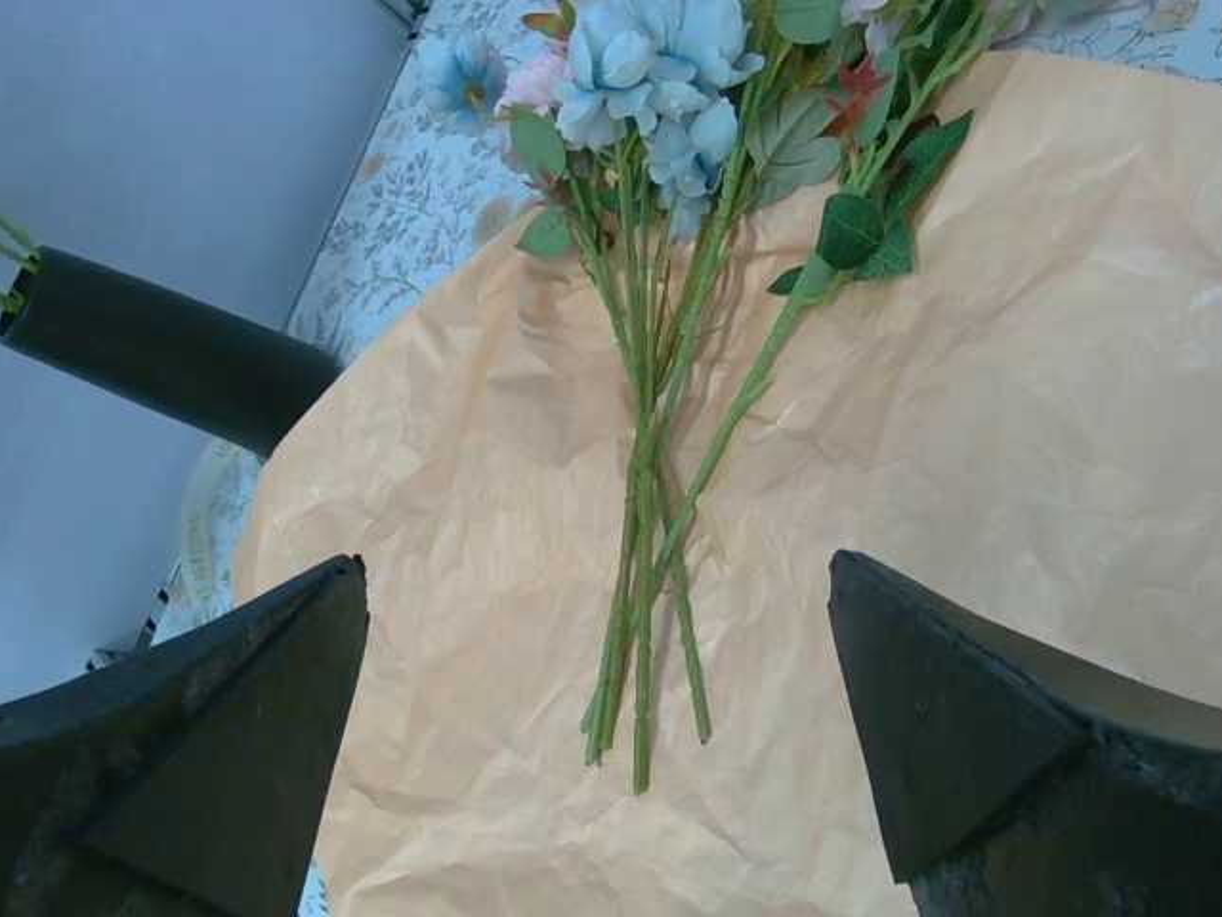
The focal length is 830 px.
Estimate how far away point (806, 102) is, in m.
0.39
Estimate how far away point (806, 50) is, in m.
0.39
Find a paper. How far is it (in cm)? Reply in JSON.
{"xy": [1079, 421], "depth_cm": 27.4}
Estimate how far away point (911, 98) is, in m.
0.35
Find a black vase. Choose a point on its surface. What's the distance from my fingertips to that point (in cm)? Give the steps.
Where the fingertips would meet: at (597, 569), depth: about 14.9 cm
Black vase: at (168, 352), depth: about 56.2 cm
Forward = object depth - fingertip depth = 56.2 - 14.9 = 41.3 cm
Right of the fingertips: about -29.5 cm
Down from the fingertips: about -9.7 cm
Distance = sqrt(forward^2 + right^2 + down^2) = sqrt(41.3^2 + (-29.5)^2 + (-9.7)^2) = 51.7 cm
